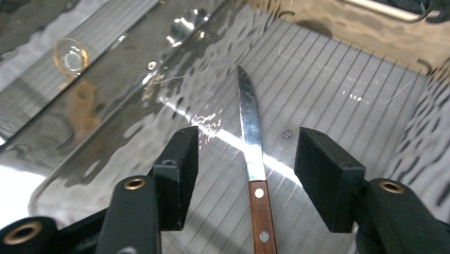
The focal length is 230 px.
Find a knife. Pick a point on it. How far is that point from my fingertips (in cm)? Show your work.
Where the fingertips would meet: at (243, 140), depth: about 11.2 cm
Knife: at (264, 215), depth: about 15.5 cm
Forward = object depth - fingertip depth = 15.5 - 11.2 = 4.3 cm
Right of the fingertips: about 1.8 cm
Down from the fingertips: about 5.3 cm
Straight-line distance = sqrt(forward^2 + right^2 + down^2) = sqrt(4.3^2 + 1.8^2 + 5.3^2) = 7.1 cm
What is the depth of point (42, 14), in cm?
23.1
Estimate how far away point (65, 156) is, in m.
0.15
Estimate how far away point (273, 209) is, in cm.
16.5
